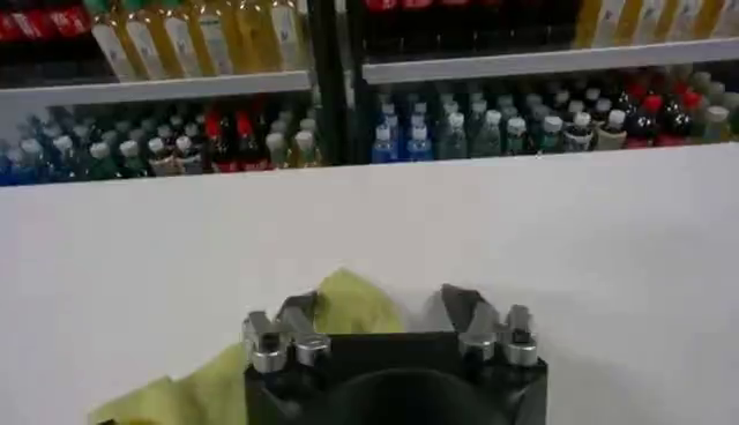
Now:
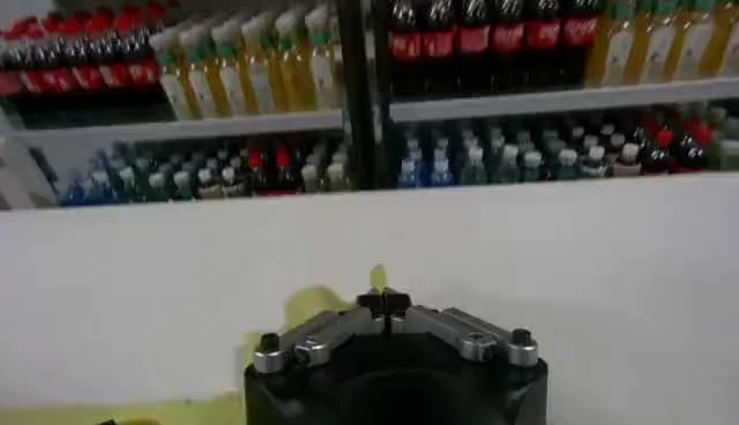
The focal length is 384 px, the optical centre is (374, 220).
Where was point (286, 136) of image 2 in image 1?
[248, 100]
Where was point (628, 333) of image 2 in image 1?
[673, 350]
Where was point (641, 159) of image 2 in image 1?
[627, 127]
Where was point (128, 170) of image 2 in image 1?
[65, 139]
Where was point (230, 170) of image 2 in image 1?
[185, 139]
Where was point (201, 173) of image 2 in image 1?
[152, 143]
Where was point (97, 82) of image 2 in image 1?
[13, 32]
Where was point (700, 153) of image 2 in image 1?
[686, 120]
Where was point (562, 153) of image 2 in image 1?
[547, 119]
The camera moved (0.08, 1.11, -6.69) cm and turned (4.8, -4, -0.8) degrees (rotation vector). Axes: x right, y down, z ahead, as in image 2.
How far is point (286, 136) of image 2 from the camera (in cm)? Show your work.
In image 1: (248, 100)
Lens distortion: small
Corrected for the turn = (248, 100) rotated by (-4.8, 4, 0.8) degrees = (281, 135)
Disparity in x = 281 - 286 = -5 px, too small to triangulate
Estimated depth ~ 106.3 cm
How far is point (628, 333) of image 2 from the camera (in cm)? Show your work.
In image 1: (673, 350)
Lens distortion: small
Corrected for the turn = (673, 350) rotated by (-4.8, 4, 0.8) degrees = (728, 401)
Disparity in x = 728 - 628 = 100 px
Pixels from centre = 728 - 374 = 354 px
Depth = (focal length * move right - pixels from centre * move ahead) / disparity = (384 * 0.08 - 354 * (-6.69)) / 100 = (30.72 - (-2368.26)) / 100 = 2398.98 / 100 = 24.0 cm
